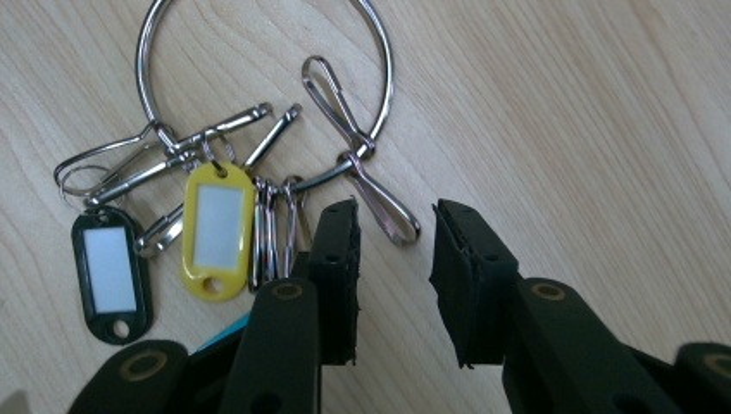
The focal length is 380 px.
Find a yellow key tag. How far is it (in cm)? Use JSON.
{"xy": [219, 188], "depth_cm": 11.8}
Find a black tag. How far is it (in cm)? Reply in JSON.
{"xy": [111, 268], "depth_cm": 12.2}
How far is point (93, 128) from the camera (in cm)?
12.6
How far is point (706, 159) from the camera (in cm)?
13.9
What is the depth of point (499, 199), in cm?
13.5
